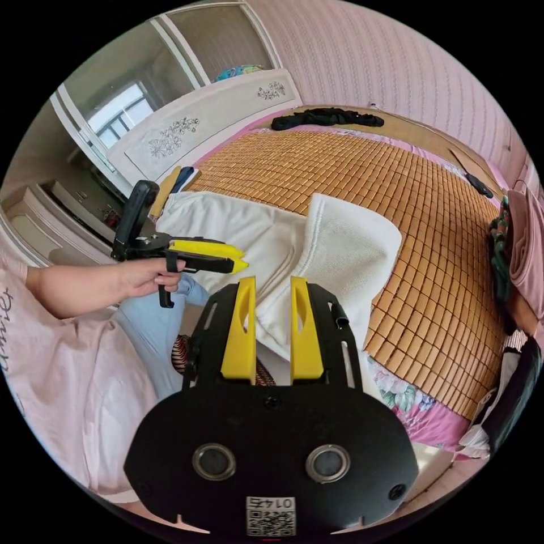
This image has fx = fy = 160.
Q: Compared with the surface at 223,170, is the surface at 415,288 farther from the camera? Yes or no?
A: No
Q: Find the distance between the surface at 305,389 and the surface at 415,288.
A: Approximately 35.3 centimeters
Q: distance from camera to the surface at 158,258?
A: Approximately 17.4 centimeters
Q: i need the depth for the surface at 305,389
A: Approximately 4.8 centimeters
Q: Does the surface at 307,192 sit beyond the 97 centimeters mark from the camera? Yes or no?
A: No
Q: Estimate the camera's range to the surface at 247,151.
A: Approximately 73.0 centimeters
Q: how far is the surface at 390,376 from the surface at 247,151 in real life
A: Approximately 110.9 centimeters
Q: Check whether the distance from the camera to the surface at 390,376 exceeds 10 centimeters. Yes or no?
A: Yes
